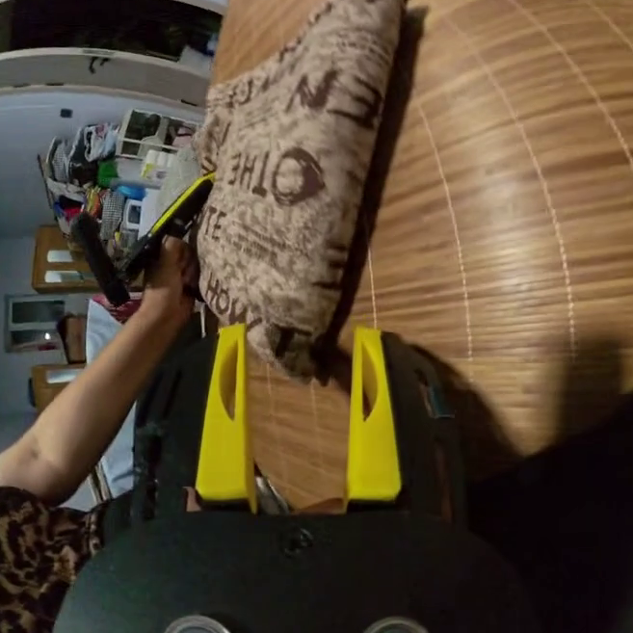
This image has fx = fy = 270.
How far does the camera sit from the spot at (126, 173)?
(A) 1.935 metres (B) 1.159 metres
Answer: (A) 1.935 metres
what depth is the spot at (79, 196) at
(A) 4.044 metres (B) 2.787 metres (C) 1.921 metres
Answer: (C) 1.921 metres
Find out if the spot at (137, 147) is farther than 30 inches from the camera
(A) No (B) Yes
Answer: (B) Yes
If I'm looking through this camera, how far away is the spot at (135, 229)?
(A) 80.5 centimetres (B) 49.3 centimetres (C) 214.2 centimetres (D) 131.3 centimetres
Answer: (C) 214.2 centimetres
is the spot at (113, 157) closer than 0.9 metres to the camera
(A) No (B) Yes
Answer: (A) No
